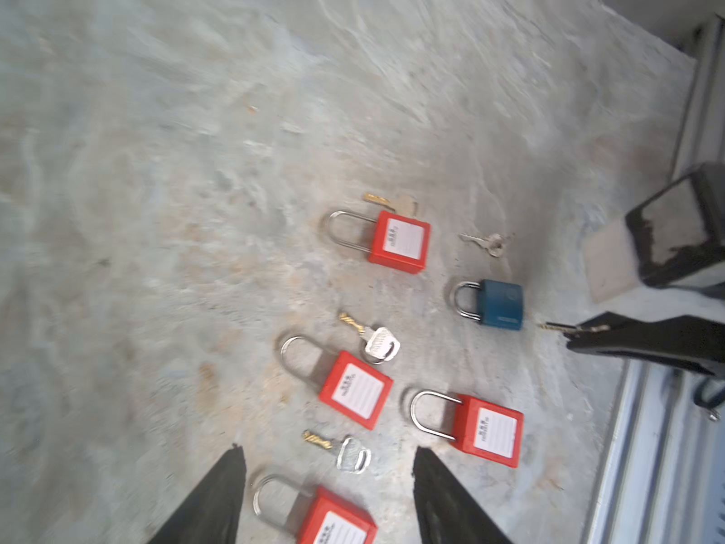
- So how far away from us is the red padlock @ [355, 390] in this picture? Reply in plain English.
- The depth of the red padlock @ [355, 390] is 22.5 cm.
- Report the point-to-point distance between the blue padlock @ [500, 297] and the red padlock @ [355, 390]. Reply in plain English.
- The Euclidean distance from the blue padlock @ [500, 297] to the red padlock @ [355, 390] measures 14.6 cm.
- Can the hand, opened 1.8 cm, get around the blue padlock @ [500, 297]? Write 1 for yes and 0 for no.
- 0
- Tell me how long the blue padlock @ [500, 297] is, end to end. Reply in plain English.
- A ruler laid along the blue padlock @ [500, 297] would read about 6.1 cm.
